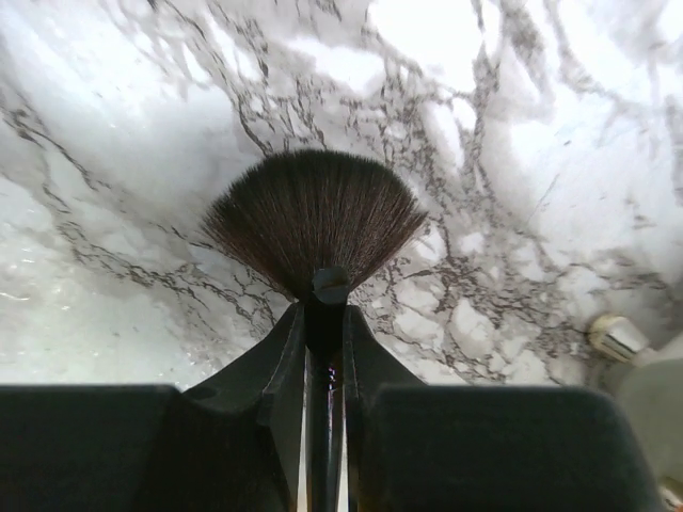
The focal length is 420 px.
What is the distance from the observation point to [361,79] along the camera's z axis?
168mm

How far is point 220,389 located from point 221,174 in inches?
4.03

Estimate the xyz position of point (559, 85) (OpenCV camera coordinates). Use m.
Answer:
(0.106, -0.087, 0.205)

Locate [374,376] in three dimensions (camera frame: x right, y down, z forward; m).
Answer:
(0.006, 0.023, 0.084)

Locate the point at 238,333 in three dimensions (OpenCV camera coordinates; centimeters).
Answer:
(-4.5, 3.0, 17.5)

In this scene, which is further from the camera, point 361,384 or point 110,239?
point 110,239

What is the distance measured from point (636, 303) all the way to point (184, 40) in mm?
296

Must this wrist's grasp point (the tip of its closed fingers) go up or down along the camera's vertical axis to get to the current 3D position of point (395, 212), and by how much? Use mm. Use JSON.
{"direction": "up", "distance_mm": 36}

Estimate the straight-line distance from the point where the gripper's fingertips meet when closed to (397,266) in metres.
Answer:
0.058

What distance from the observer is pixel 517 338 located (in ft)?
0.777

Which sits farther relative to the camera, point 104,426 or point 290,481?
point 290,481

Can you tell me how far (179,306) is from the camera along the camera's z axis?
0.163 metres

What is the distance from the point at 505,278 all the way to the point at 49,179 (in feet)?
0.674

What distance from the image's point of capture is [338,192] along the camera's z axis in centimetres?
13.7

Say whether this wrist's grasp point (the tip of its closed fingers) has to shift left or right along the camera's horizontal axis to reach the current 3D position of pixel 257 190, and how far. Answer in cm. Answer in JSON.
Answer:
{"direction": "left", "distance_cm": 2.1}

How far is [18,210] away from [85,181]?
22 millimetres

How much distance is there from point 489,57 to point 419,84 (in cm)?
3.8

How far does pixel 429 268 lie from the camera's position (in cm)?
20.3

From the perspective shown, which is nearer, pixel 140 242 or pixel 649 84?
pixel 140 242

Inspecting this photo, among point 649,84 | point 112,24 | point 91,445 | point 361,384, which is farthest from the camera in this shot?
point 649,84

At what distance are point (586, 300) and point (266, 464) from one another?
0.243 meters

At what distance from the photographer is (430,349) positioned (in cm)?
21.5

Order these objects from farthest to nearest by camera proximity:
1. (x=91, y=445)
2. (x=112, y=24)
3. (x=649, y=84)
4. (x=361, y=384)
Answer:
(x=649, y=84), (x=112, y=24), (x=361, y=384), (x=91, y=445)

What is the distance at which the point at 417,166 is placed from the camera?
0.614ft

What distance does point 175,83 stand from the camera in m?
0.144

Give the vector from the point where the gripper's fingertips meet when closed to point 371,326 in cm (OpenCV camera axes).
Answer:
(1.9, 1.2, 4.9)

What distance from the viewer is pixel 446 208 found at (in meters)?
0.198
